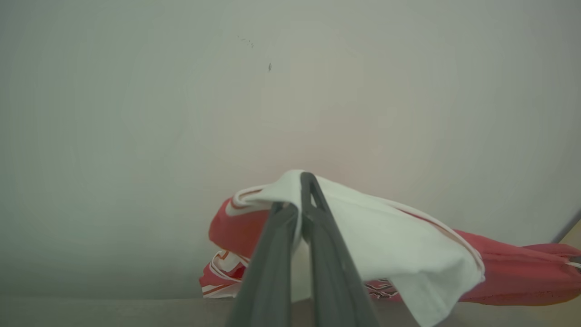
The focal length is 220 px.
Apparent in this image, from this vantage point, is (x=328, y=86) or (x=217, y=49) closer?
(x=217, y=49)

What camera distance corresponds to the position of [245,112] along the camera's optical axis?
300 mm

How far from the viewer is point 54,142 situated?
0.244 meters

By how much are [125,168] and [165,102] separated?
102 mm

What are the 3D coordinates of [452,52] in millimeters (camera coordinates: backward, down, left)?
(-369, -208, -281)

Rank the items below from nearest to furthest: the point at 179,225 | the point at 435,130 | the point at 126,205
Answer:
the point at 126,205 → the point at 179,225 → the point at 435,130

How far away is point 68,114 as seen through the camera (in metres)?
0.238

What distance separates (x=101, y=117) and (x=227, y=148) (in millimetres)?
148

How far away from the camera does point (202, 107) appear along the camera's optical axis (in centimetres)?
28.0

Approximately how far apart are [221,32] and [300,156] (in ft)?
0.648

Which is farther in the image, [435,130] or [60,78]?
[435,130]

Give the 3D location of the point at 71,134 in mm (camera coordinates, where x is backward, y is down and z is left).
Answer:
(-247, -45, 255)

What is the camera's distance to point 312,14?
0.278m

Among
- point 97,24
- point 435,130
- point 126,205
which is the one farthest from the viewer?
point 435,130

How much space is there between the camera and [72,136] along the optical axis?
0.248m

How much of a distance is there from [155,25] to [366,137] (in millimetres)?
331

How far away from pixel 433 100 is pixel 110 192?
0.543 metres

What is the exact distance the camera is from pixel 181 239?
34.7 centimetres

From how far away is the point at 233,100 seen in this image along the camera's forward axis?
0.288m

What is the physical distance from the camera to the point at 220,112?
28.9 centimetres

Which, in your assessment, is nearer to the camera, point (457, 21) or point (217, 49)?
point (217, 49)

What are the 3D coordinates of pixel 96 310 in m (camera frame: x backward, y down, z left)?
(-0.185, 0.123, 0.172)

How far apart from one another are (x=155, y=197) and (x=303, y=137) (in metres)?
0.232
